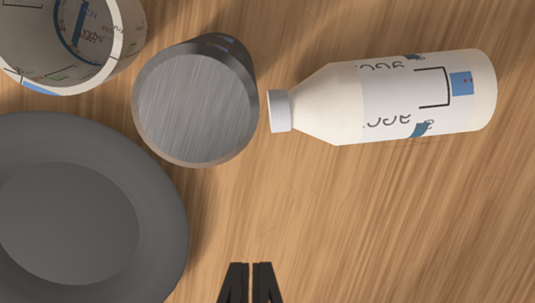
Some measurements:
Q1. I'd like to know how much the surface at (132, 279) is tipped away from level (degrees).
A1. about 21°

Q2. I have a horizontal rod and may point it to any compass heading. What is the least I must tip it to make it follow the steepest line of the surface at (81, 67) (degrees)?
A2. about 83°

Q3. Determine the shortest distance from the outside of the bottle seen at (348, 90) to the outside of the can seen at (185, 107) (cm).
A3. about 1.0 centimeters

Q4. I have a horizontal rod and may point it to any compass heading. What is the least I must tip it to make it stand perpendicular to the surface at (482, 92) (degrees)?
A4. about 80°

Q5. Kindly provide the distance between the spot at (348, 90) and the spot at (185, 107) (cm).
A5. about 12.0 centimeters

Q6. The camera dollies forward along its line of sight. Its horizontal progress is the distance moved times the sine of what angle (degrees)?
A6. about 20°

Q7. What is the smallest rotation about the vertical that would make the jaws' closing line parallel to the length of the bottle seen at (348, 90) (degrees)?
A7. about 5°

